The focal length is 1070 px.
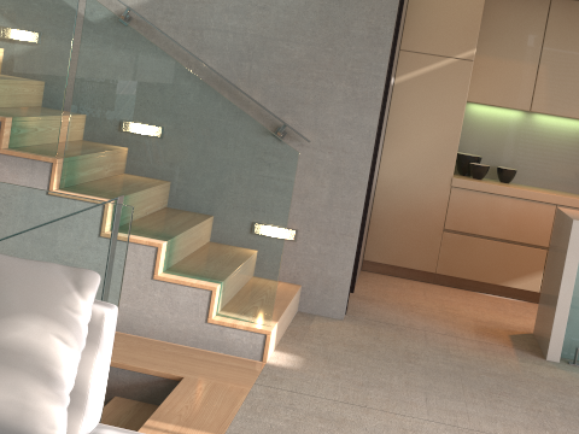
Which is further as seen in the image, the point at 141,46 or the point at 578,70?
the point at 578,70

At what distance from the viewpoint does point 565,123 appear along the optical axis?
366 inches

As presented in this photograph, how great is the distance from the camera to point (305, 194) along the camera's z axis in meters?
6.94

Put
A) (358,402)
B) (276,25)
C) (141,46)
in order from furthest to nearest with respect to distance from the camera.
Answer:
(276,25) → (141,46) → (358,402)

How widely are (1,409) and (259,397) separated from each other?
7.51 feet

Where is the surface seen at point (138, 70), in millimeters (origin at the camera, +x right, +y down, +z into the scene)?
(-809, -783, 5630)

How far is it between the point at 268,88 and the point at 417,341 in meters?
1.86

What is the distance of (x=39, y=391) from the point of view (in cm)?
284

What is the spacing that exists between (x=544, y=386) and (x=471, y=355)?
572 millimetres

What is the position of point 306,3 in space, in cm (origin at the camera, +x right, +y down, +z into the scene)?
(11, -137, 680)

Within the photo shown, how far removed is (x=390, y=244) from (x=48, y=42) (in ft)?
13.4

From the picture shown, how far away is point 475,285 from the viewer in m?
8.96

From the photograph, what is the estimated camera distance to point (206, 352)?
5.62 metres

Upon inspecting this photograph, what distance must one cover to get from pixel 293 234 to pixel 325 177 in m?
0.42

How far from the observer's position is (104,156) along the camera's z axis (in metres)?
5.70

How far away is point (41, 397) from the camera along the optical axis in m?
2.84

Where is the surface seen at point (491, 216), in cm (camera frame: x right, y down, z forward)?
(163, -1, 883)

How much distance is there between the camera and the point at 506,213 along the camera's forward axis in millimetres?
8812

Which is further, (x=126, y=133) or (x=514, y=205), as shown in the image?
(x=514, y=205)

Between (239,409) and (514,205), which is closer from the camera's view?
(239,409)

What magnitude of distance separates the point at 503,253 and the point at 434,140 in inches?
42.3

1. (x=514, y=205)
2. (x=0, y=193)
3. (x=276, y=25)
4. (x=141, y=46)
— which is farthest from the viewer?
(x=514, y=205)

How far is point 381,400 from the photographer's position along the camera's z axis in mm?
5312
